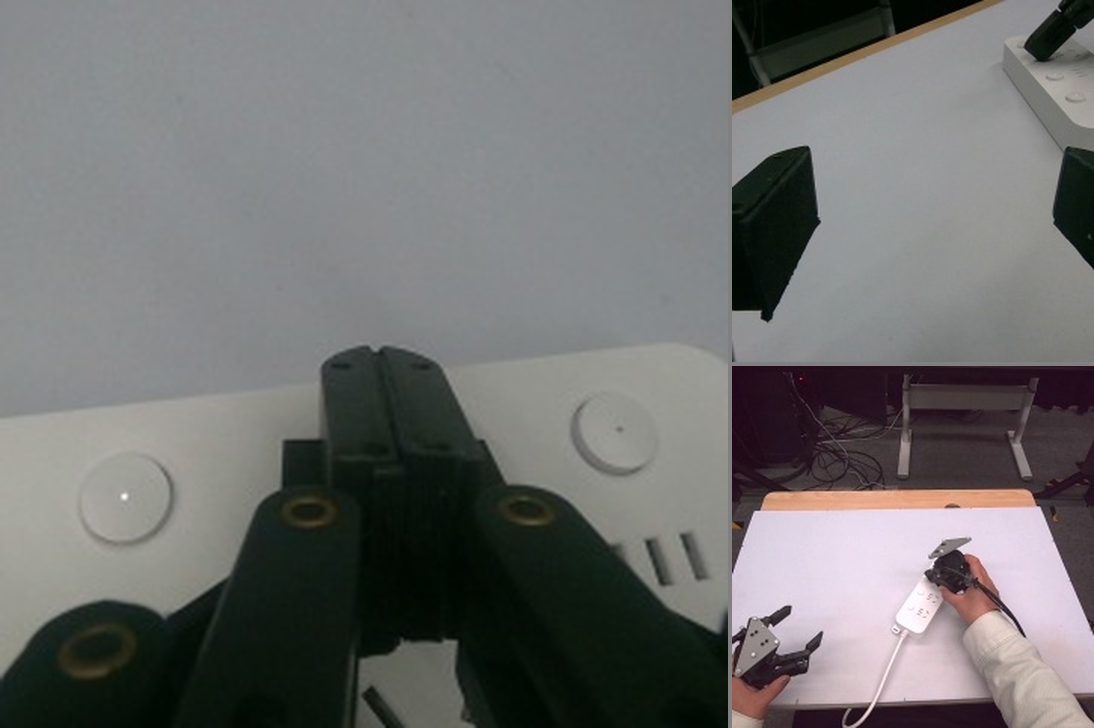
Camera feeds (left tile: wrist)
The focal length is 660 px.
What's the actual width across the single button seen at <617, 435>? I'd put it at 14mm.
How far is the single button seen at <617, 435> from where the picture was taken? I'd estimate 110mm.
